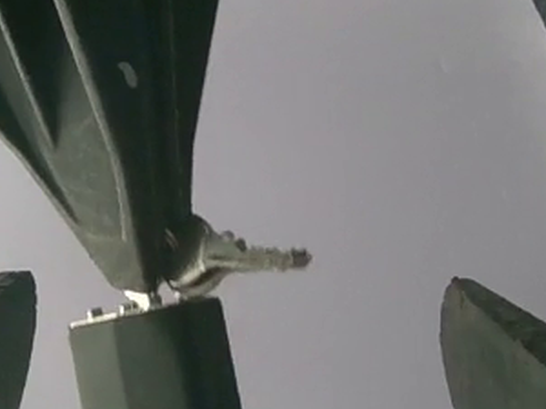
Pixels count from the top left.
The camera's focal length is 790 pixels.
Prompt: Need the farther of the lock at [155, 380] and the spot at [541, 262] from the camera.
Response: The farther one is the spot at [541, 262].

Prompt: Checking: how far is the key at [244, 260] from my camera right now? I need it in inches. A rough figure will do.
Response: Maybe 6 in.

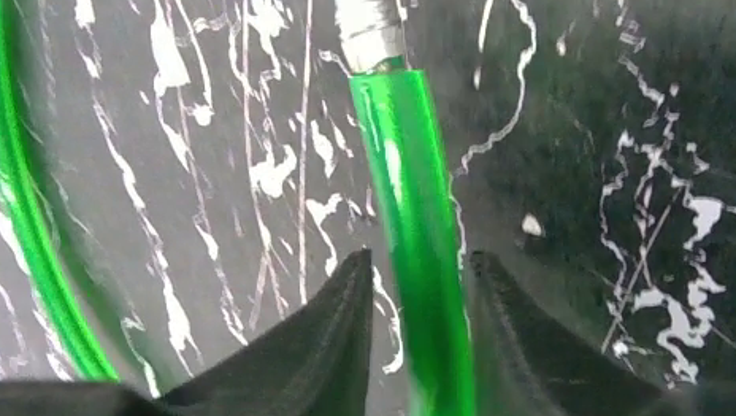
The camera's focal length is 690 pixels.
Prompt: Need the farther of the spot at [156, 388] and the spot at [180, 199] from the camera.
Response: The farther one is the spot at [156, 388].

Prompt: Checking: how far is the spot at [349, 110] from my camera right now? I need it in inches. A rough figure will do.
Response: Maybe 7 in.

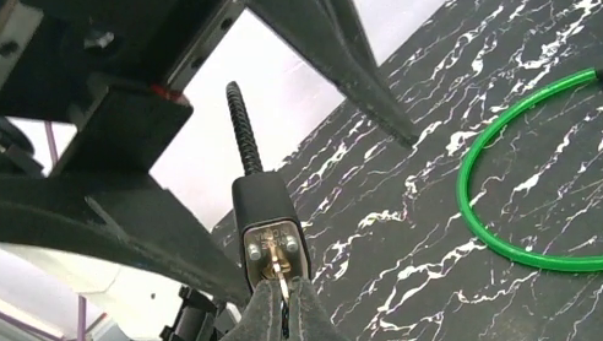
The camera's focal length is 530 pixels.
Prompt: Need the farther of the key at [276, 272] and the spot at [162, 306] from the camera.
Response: The farther one is the spot at [162, 306].

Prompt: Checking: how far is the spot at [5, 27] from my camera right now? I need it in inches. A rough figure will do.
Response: Maybe 6 in.

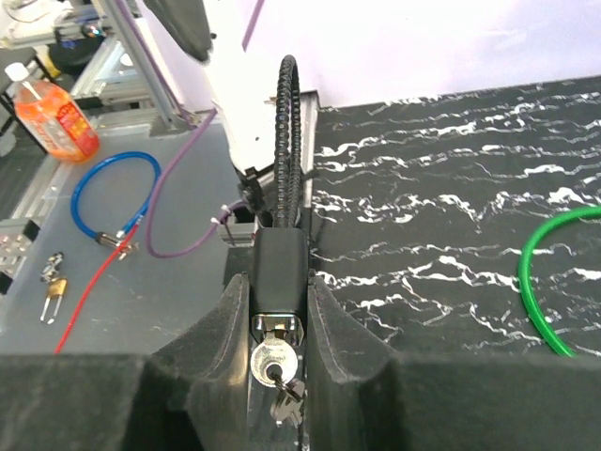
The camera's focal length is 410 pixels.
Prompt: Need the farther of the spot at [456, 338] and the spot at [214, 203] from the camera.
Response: The farther one is the spot at [214, 203].

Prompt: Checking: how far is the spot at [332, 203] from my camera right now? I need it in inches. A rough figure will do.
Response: Maybe 25 in.

